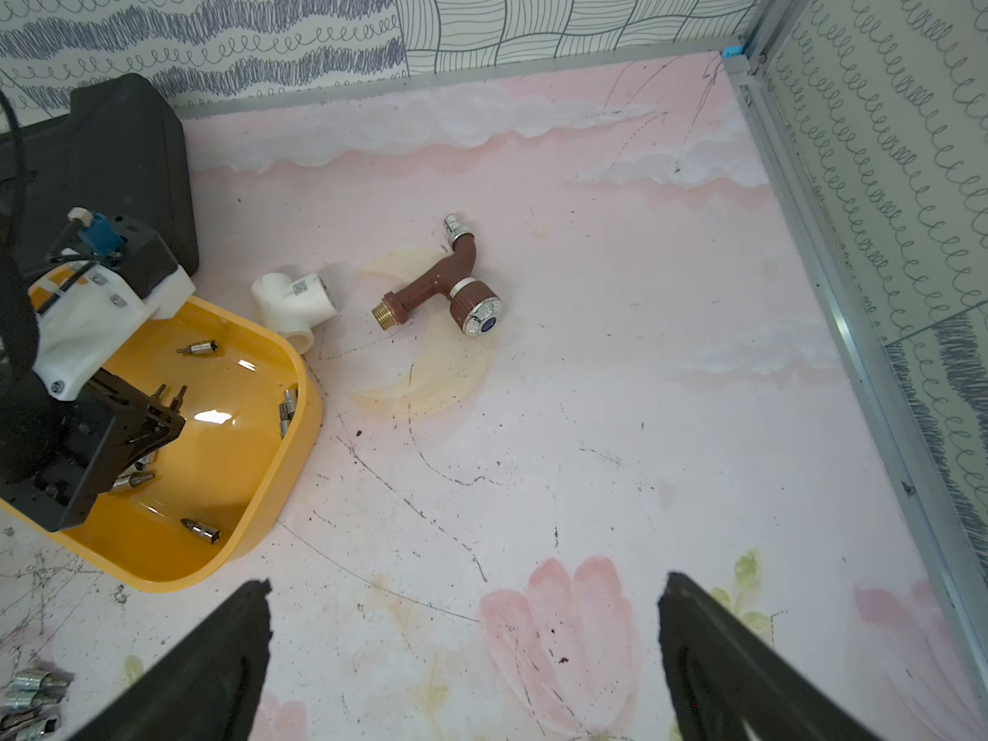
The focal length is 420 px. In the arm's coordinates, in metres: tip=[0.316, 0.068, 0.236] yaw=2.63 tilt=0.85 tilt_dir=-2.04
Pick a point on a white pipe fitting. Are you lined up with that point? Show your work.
White pipe fitting: at (294, 304)
Going straight down, the gripper lands at: (476, 561)
Offset right in the picture ≈ -0.143 m
Offset up in the picture ≈ 0.174 m
Picture right, in the arm's axes = (cos(yaw), sin(yaw)) = (cos(2.63), sin(2.63)) = (-0.872, 0.490)
Picture up, in the arm's axes = (-sin(yaw), cos(yaw)) = (-0.490, -0.872)
Move = offset right × picture right + offset up × picture up = -0.143 × (-0.872, 0.490) + 0.174 × (-0.490, -0.872) = (0.039, -0.222) m
Target = tip + move = (0.316, 0.068) + (0.039, -0.222) = (0.355, -0.154) m
Length of the move = √(0.039² + (-0.222)²) = 0.225 m
Lined up (within 0.02 m)? 0.225 ≥ 0.02, so no
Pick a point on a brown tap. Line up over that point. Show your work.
Brown tap: at (475, 307)
Going straight down, the gripper lands at: (476, 561)
Offset right in the picture ≈ 0.001 m
Offset up in the picture ≈ 0.168 m
Picture right, in the arm's axes = (cos(yaw), sin(yaw)) = (cos(2.63), sin(2.63)) = (-0.872, 0.490)
Picture up, in the arm's axes = (-sin(yaw), cos(yaw)) = (-0.490, -0.872)
Move = offset right × picture right + offset up × picture up = 0.001 × (-0.872, 0.490) + 0.168 × (-0.490, -0.872) = (-0.083, -0.146) m
Target = tip + move = (0.316, 0.068) + (-0.083, -0.146) = (0.233, -0.078) m
Length of the move = √((-0.083)² + (-0.146)²) = 0.168 m
Already lined up (within 0.02 m)? 0.168 ≥ 0.02, so no
